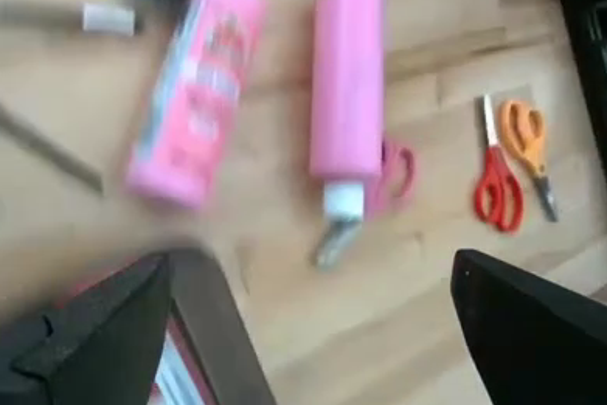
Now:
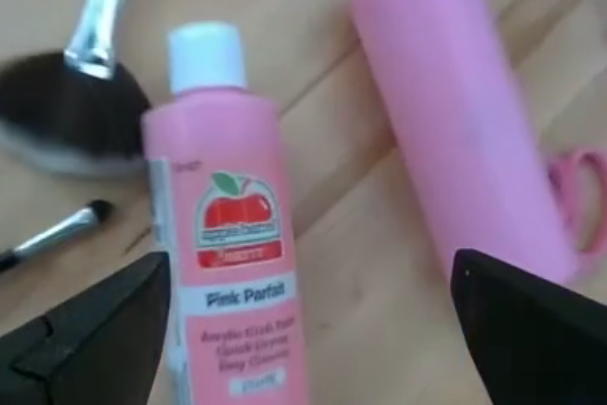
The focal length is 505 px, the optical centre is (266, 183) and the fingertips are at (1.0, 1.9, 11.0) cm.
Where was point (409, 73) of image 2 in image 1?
[333, 41]
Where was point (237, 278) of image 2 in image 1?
[216, 68]
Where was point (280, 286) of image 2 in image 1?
[232, 88]
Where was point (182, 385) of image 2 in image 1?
[161, 110]
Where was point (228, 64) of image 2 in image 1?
out of view
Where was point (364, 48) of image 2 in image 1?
[314, 24]
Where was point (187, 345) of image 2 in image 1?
[176, 89]
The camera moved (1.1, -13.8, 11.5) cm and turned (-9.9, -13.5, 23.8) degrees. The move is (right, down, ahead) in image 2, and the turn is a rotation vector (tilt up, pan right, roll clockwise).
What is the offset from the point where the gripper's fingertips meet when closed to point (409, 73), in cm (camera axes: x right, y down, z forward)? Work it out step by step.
Match in image 1: (333, 41)
Lens distortion: small
Without the rotation = (333, 41) rotated by (9.9, 13.5, -23.8) degrees = (374, -110)
Shift in y = -110 - 73 = -183 px
Pixels from centre = -110 - 183 = -293 px
Depth = (focal length × move down - pixels from centre × move ahead) / shift = (505 × (-13.8) - (-293) × 11.5) / (-183) = (-6969 - (-3369.5)) / (-183) = -3599.5 / (-183) = 19.7 cm
Right of the camera = (x - centre x) × depth / focal length = (409 - 266) × 19.7 / 505 = 5.6 cm
Down from the camera = (y - centre y) × depth / focal length = (73 - 183) × 19.7 / 505 = -4.3 cm
Offset = (right, down, depth) - fingertips = (5.6, -4.3, 19.7) - (1.0, 1.9, 11.0) = (4.6, -6.2, 8.7) cm
Between the fingers? no
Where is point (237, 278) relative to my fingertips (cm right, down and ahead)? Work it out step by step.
Match in image 1: (216, 68)
Lens distortion: small
Without the rotation = (216, 68) rotated by (9.9, 13.5, -23.8) degrees = (270, -18)
Shift in y = -18 - 278 = -296 px
Pixels from centre = -18 - 183 = -201 px
Depth = (focal length × move down - pixels from centre × move ahead) / shift = (505 × (-13.8) - (-201) × 11.5) / (-296) = (-6969 - (-2311.5)) / (-296) = -4657.5 / (-296) = 15.7 cm
Right of the camera = (x - centre x) × depth / focal length = (237 - 266) × 15.7 / 505 = -0.9 cm
Down from the camera = (y - centre y) × depth / focal length = (278 - 183) × 15.7 / 505 = 3.0 cm
Offset = (right, down, depth) - fingertips = (-0.9, 3.0, 15.7) - (1.0, 1.9, 11.0) = (-1.9, 1.1, 4.7) cm
Between the fingers? no
